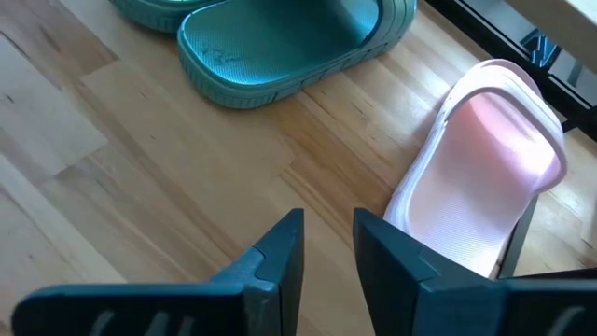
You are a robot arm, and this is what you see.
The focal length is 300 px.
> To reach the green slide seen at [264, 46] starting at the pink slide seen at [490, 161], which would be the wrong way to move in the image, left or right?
right
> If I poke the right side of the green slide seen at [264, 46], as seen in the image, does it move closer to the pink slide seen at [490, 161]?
no
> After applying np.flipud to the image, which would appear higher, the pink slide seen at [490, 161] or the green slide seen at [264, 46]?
the pink slide
